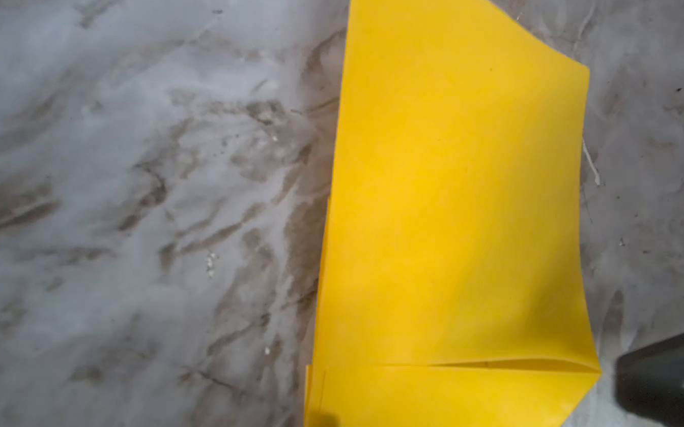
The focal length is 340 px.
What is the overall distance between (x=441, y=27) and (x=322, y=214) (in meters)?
0.070

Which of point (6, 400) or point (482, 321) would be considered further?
point (482, 321)

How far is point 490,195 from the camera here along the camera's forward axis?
0.373 ft

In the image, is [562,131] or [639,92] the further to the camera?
[639,92]

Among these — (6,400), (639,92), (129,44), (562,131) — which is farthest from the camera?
(639,92)

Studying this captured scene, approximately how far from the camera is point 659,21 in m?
0.166

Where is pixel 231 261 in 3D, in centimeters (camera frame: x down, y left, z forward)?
(1.3, 3.1, 9.6)

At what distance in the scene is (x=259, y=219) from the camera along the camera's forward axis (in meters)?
0.101

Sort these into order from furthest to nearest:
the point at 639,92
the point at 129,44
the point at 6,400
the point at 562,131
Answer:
the point at 639,92 → the point at 562,131 → the point at 129,44 → the point at 6,400

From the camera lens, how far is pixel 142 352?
8.5 cm

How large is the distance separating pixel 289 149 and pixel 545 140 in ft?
0.289

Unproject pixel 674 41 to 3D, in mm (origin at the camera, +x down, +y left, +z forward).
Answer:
(-70, -148, 166)

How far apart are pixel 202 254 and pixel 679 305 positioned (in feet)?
0.598

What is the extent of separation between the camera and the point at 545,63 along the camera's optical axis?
129 millimetres

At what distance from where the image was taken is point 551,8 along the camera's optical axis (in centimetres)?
14.9

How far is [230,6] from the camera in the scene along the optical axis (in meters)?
0.113

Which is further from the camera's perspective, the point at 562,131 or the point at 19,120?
the point at 562,131

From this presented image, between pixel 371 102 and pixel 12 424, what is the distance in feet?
0.402

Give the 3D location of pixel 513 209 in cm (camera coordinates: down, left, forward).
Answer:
(0.0, -5.6, 11.5)

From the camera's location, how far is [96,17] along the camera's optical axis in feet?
0.334

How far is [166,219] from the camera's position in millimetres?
94

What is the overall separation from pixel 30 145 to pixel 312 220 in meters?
0.074

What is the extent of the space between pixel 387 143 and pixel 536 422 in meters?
0.094
